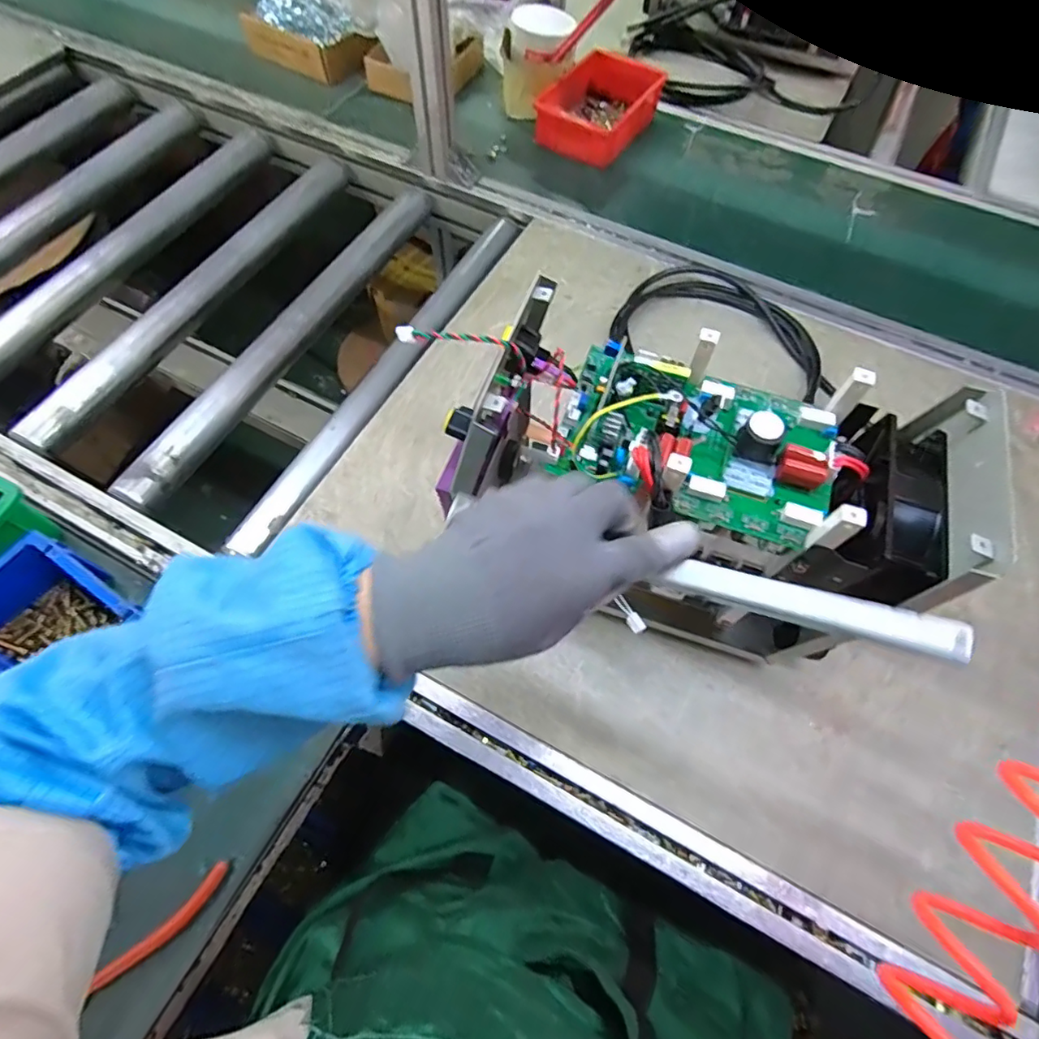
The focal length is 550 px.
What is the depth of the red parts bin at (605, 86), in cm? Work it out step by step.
Opposite edges: (544, 89), (648, 125)
Physical span ≈ 16.7 cm
Apparent span = √((648 − 544)² + (125 − 89)²) = 110 px
Depth = focal length × physical span ÷ apparent span = 550 × 16.7 ÷ 110 = 83.5 cm
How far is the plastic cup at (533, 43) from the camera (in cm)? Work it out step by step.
Opposite edges: (541, 3), (532, 120)
Physical span ≈ 18.0 cm
Apparent span = √((541 − 532)² + (120 − 3)²) = 117 px
Depth = focal length × physical span ÷ apparent span = 550 × 18.0 ÷ 117 = 84.6 cm
